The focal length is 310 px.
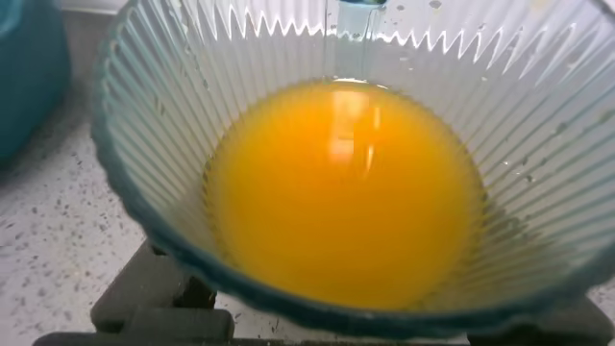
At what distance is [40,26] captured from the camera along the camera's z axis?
17.3cm

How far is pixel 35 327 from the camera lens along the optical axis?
15.3 cm

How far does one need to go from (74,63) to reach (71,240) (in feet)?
0.520

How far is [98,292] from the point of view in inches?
6.42

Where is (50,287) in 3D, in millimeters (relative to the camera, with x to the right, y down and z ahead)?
(-135, 59, 163)

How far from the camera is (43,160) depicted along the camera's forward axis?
0.203m

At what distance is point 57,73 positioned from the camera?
206 millimetres

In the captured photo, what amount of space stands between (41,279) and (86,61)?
0.178 m

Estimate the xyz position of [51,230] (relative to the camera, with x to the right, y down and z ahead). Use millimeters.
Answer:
(-147, 31, 179)

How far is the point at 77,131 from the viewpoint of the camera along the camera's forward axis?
0.712ft

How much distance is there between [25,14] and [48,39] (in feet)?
0.078

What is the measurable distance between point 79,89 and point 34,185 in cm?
8.5

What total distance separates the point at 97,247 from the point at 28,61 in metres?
0.110

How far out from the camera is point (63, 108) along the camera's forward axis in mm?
227

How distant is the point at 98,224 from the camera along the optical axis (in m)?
0.183

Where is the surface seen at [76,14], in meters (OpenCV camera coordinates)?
(-0.211, -0.149, 0.285)

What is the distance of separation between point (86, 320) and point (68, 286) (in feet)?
0.073

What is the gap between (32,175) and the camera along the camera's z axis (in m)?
0.197
